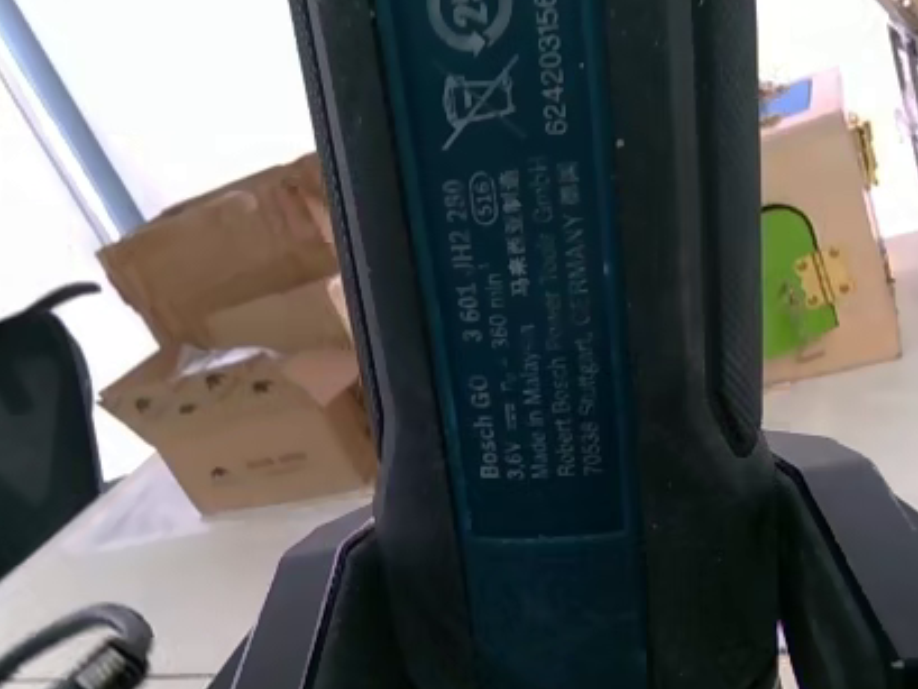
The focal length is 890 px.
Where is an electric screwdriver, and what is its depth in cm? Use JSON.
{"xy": [535, 86], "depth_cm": 5.9}
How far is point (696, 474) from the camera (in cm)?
6.9
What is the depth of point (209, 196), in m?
0.65
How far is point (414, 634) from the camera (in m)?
0.08
